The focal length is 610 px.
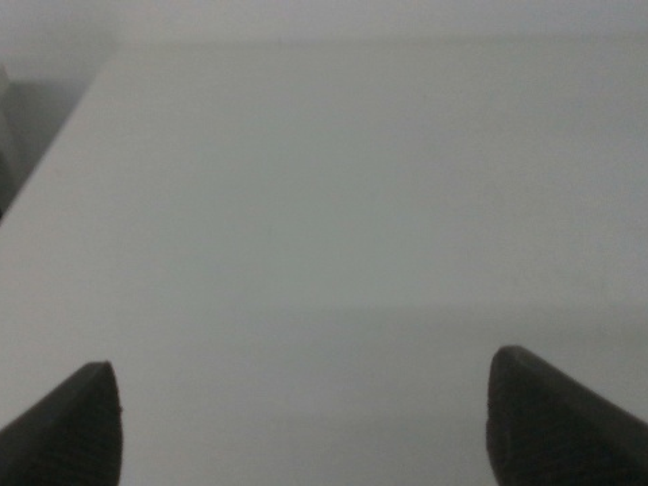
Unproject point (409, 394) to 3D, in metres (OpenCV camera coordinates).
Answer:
(0.038, 0.068, 0.276)

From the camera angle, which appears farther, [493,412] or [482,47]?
[482,47]

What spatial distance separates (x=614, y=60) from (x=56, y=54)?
0.53 m

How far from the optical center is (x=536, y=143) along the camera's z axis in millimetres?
447

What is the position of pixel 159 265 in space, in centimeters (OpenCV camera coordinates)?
(-9.5, 1.3, 34.9)

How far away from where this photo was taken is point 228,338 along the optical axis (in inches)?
11.99

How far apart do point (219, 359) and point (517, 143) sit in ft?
0.90

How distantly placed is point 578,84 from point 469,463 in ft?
1.25

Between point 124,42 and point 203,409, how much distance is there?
1.477 feet

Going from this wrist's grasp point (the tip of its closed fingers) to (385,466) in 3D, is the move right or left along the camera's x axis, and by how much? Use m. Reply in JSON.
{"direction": "right", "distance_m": 0.028}

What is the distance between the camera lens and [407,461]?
9.90 inches

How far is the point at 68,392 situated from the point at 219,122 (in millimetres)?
407

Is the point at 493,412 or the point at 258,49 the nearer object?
the point at 493,412

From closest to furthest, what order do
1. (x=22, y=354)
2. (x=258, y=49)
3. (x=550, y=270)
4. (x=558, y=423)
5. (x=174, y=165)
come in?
1. (x=558, y=423)
2. (x=22, y=354)
3. (x=550, y=270)
4. (x=174, y=165)
5. (x=258, y=49)

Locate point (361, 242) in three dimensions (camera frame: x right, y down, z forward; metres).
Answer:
(0.022, 0.000, 0.362)

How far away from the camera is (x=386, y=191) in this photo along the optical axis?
406mm

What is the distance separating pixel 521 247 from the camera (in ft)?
1.17

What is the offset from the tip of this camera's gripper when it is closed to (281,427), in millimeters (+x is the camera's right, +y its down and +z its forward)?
(-15, 48, 144)

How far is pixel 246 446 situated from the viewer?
25.7 centimetres

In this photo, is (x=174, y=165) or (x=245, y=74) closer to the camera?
(x=174, y=165)

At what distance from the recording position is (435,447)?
0.26m

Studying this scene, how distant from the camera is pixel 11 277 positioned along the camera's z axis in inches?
13.47

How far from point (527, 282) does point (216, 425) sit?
17.8 centimetres

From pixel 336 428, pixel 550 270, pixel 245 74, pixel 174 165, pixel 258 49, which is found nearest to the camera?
pixel 336 428

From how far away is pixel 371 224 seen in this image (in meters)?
0.38

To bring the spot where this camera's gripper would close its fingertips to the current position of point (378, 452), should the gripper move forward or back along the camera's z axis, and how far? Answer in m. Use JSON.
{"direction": "forward", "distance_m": 0.135}

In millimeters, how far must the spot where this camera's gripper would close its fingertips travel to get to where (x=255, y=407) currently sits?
161
